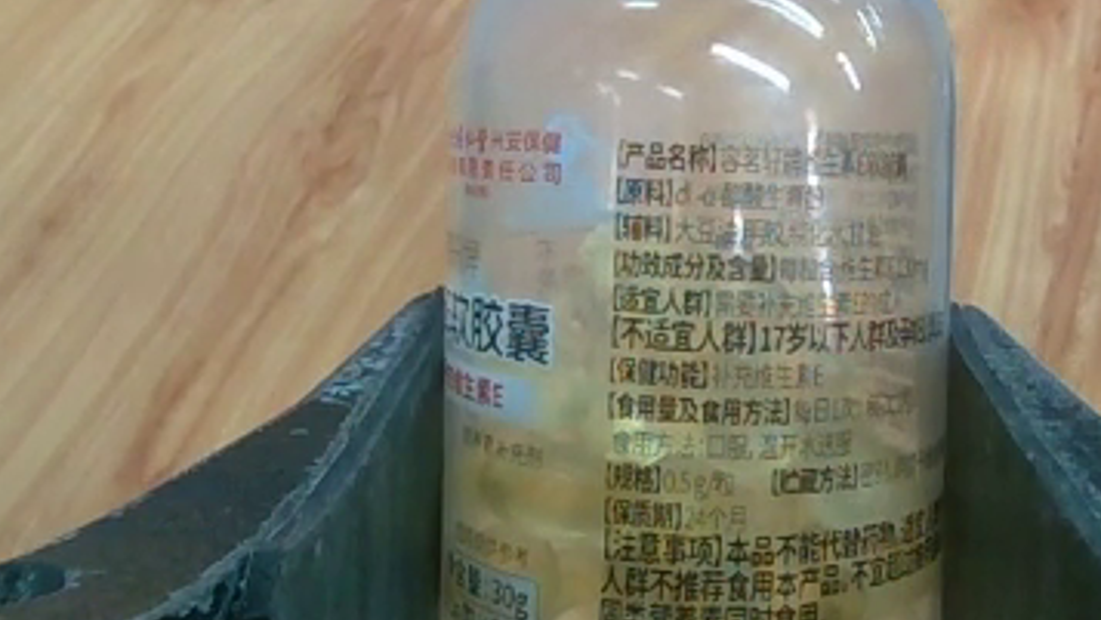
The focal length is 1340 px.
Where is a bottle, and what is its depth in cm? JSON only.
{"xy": [704, 78], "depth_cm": 11.2}
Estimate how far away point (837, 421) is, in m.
0.115
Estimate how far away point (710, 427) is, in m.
0.112
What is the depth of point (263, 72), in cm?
55.4
